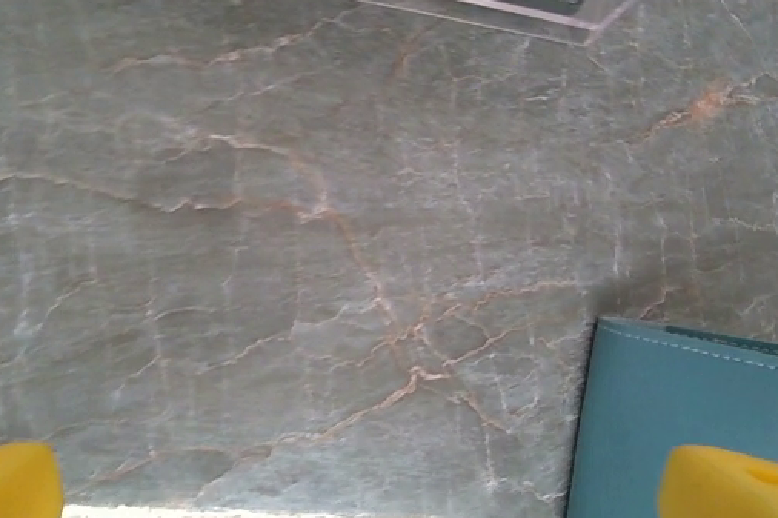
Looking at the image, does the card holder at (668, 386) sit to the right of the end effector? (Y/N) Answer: Y
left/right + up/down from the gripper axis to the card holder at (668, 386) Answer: Right: 10.3 cm and down: 5.6 cm
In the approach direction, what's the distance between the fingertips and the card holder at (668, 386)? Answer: Approximately 9.2 cm
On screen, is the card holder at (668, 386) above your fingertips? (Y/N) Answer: Y
